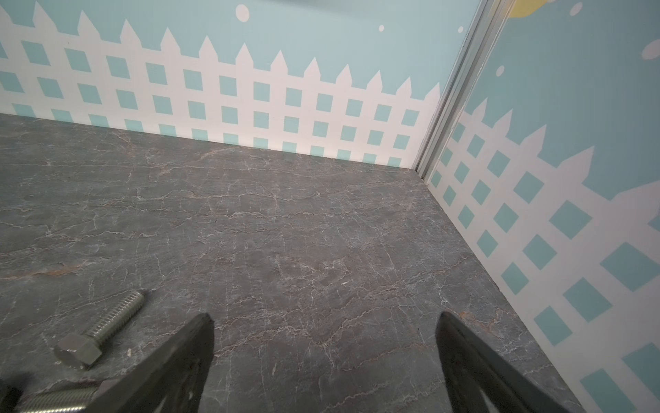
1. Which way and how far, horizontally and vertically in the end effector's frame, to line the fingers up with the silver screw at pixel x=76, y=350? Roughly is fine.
16 centimeters left / 7 centimeters down
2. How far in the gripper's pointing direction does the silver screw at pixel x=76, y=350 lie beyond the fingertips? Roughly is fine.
3 centimeters
